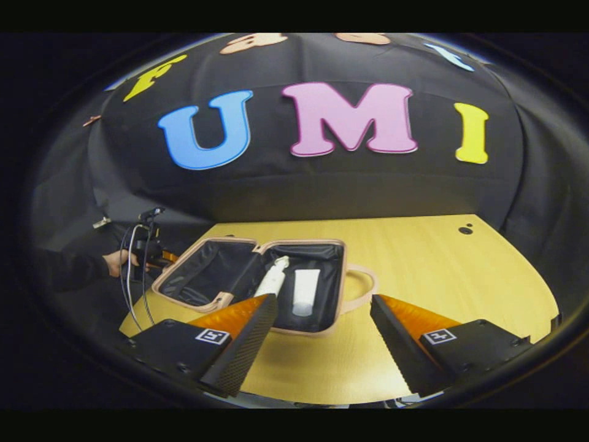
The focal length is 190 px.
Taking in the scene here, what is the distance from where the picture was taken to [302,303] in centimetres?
35.0

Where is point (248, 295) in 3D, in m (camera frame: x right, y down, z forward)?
(-0.106, 0.183, 0.371)

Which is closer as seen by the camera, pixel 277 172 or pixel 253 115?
pixel 253 115

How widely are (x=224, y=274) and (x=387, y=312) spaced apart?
0.39 metres

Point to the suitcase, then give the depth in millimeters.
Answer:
(256, 279), 416 millimeters

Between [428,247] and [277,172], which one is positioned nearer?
[428,247]

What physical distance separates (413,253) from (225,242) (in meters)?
0.55

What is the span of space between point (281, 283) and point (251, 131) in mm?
487

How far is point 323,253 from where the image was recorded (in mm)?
460

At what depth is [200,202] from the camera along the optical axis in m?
0.69

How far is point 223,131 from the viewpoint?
487 mm

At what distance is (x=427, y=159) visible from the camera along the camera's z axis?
1.467 ft

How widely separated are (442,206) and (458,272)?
1.143ft

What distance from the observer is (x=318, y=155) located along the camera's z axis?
1.691 feet

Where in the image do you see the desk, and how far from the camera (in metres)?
(416, 270), 0.372 metres

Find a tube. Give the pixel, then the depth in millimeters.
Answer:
[306, 291], 381 millimeters

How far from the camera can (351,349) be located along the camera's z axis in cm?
22.6

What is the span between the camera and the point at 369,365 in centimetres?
18.5

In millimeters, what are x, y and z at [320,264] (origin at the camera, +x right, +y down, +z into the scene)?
(64, 125, 456)

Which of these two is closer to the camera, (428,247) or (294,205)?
(428,247)
